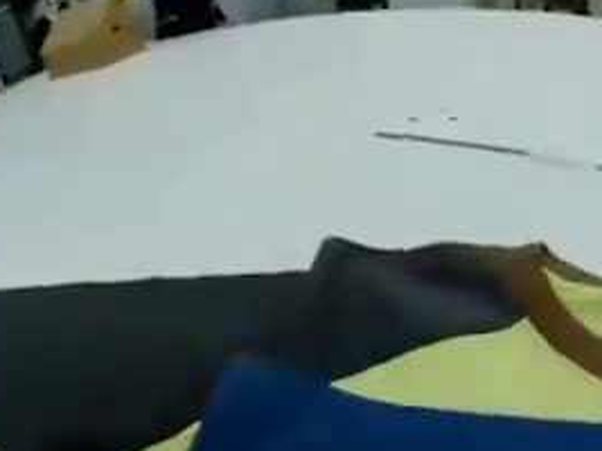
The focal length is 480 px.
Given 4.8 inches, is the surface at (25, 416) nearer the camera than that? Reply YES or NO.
NO

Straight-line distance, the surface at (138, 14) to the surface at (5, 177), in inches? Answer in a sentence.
It comes to 36.3 inches.

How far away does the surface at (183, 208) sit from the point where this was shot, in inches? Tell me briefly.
About 13.0 inches.

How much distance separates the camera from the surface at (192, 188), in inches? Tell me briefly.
Estimated at 14.1 inches.

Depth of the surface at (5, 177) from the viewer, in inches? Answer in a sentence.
It's 19.9 inches away.

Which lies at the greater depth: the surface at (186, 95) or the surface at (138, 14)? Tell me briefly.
The surface at (138, 14), I'd say.

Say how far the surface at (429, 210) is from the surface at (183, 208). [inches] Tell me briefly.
Around 6.6 inches, point to point.

